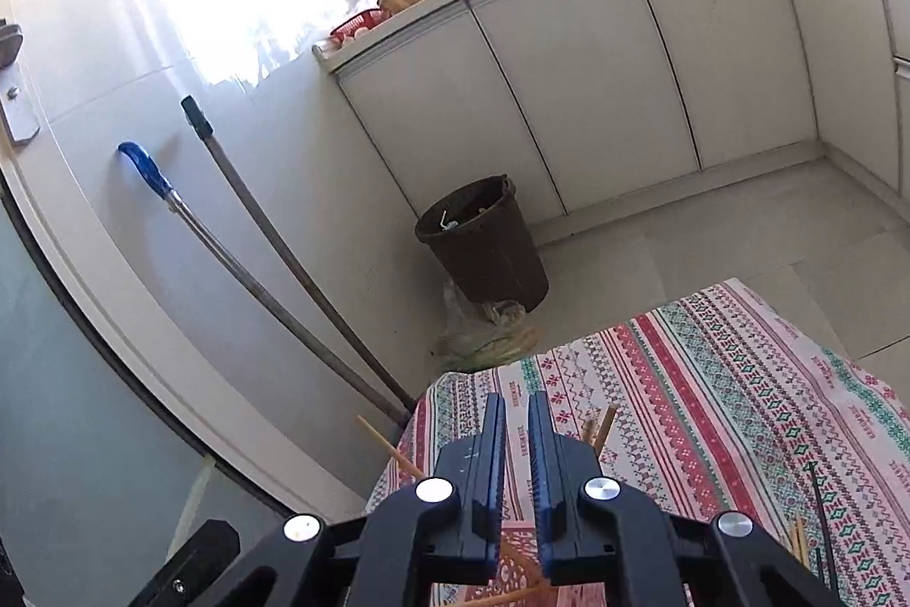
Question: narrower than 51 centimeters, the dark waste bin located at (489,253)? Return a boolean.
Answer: true

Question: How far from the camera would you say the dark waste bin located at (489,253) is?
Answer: 94.5 centimeters

